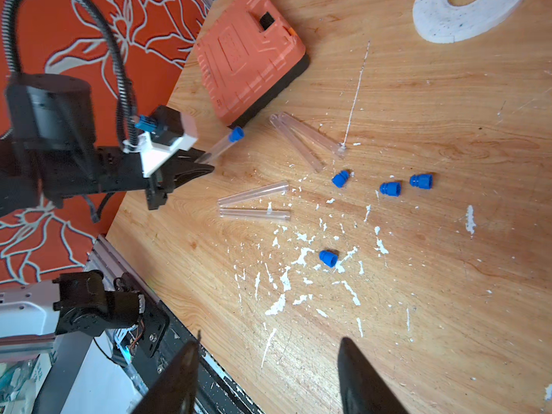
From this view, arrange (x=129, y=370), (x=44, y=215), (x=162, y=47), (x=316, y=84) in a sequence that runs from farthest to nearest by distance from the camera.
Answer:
(x=162, y=47), (x=44, y=215), (x=129, y=370), (x=316, y=84)

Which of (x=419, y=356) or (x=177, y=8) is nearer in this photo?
(x=419, y=356)

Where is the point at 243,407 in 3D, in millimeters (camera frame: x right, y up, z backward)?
(-45, -250, -342)

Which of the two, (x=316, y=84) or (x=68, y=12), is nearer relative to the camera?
(x=316, y=84)

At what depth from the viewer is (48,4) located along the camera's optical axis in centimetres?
53.3

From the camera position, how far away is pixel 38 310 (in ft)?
1.139

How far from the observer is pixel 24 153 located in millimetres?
257

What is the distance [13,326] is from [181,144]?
13.03 inches

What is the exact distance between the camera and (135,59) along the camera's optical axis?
68.0 centimetres

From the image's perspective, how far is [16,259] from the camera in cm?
58.9

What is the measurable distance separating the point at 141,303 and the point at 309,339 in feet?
1.141

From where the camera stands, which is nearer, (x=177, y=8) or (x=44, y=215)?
(x=44, y=215)

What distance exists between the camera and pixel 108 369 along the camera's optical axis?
50.7cm

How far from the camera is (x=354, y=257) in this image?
322 millimetres

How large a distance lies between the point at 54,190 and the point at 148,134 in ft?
0.401

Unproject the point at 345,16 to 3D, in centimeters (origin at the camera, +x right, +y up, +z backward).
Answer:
(12.1, 31.1, -45.3)

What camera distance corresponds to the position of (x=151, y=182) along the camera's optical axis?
34.4 centimetres

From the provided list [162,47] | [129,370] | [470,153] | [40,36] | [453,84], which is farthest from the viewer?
[162,47]

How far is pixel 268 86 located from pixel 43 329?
49.3 centimetres

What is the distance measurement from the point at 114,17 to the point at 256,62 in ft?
1.481

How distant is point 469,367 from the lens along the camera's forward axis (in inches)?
9.42

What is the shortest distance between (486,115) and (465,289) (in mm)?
181

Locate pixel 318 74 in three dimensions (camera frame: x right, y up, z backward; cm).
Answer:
(7.2, 21.4, -44.6)
